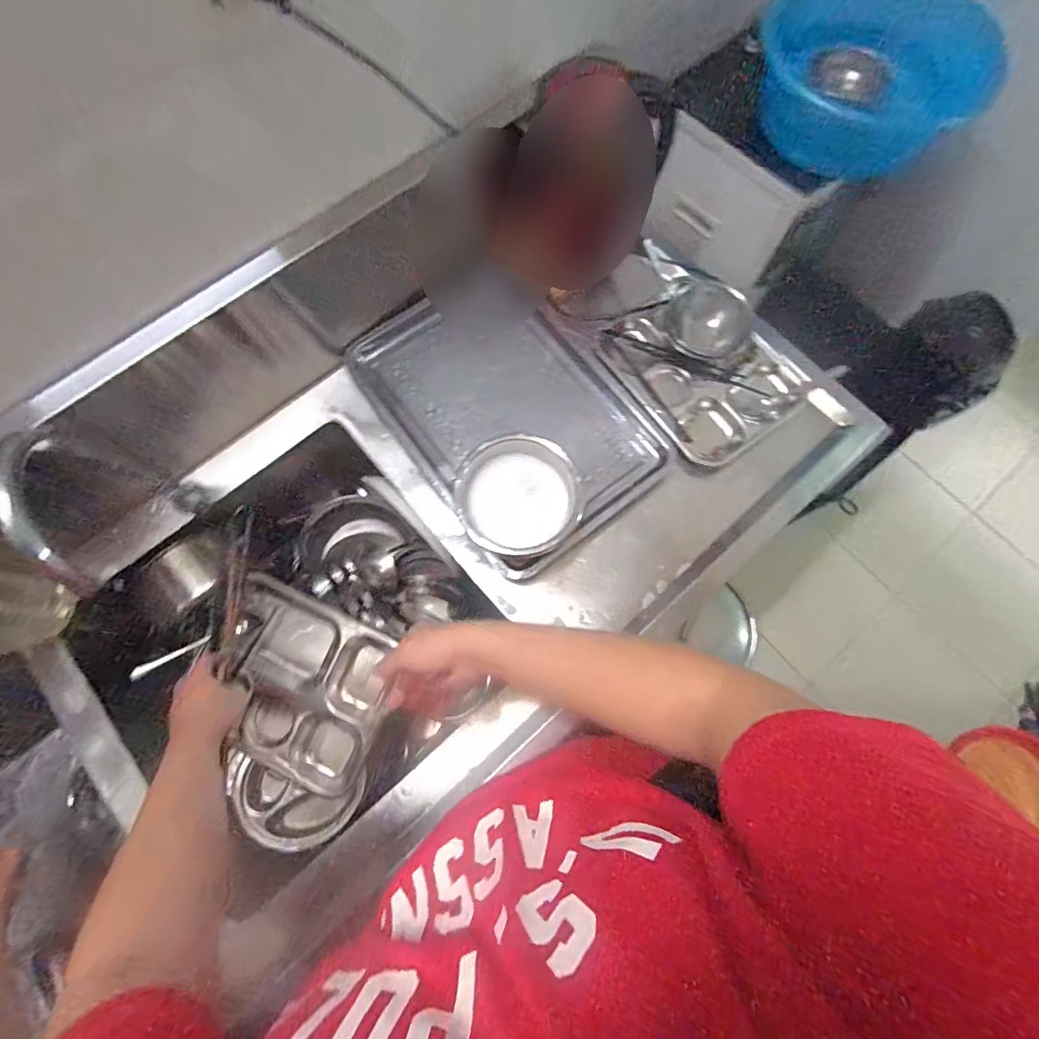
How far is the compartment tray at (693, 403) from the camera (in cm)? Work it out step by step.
Edge pixels: (618, 323), (733, 461)
Real size ≈ 28.7 cm
Apparent size = √((733 − 618)² + (461 − 323)²) = 180 px
Focal length ≈ 490 px
Distance from the camera = focal length × real size ÷ apparent size = 490 × 28.7 ÷ 180 = 78.1 cm
